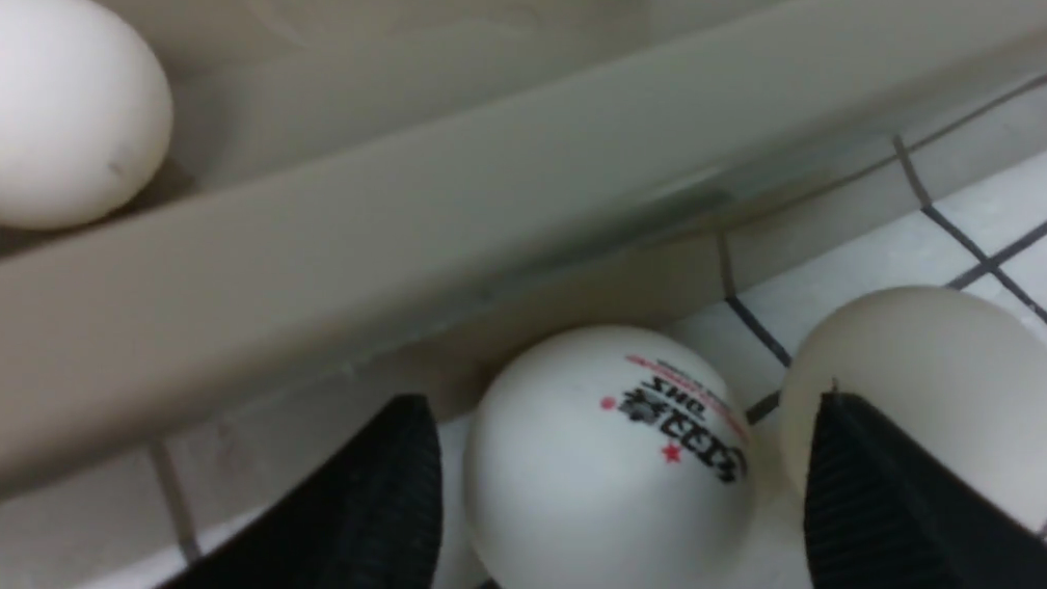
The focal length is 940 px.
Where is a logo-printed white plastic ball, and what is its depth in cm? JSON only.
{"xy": [610, 491], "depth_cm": 10.7}
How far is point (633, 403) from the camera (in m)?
0.11
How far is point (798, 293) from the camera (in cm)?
17.3
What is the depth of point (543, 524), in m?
0.11
